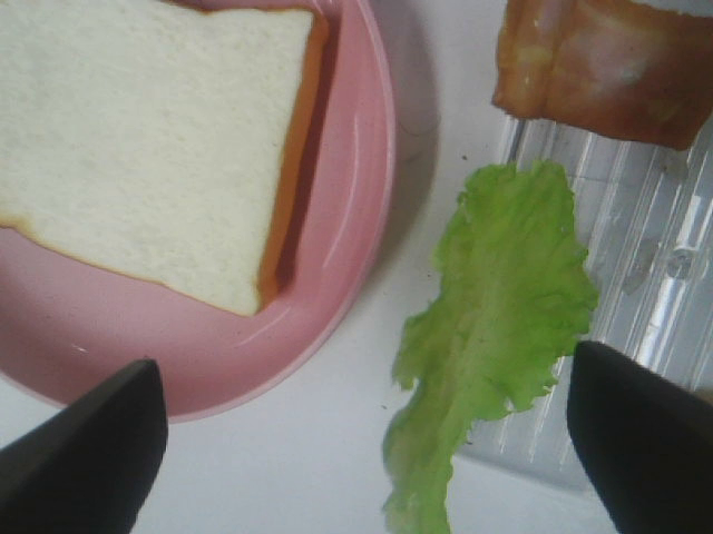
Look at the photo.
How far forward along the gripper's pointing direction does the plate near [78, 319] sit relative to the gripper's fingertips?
around 4.4 inches
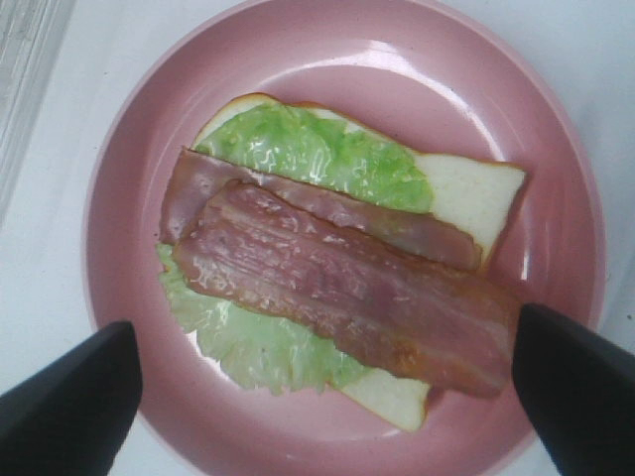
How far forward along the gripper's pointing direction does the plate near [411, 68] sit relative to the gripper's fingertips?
around 4.7 inches
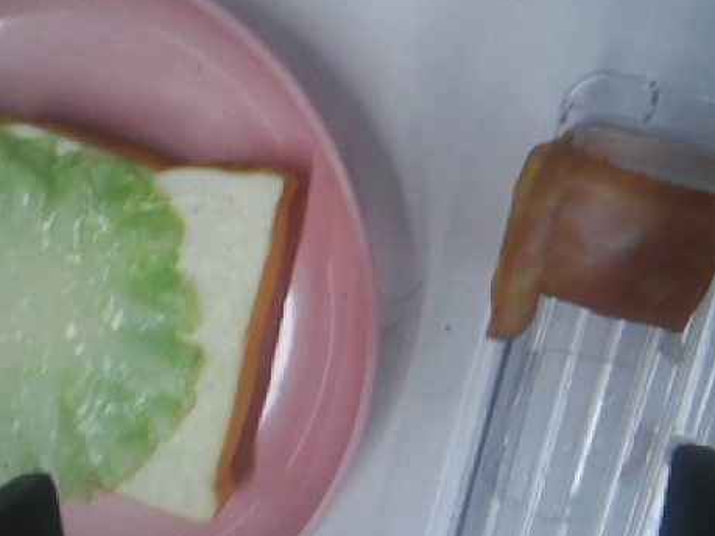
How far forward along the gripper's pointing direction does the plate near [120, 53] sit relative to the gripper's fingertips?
around 6.2 inches
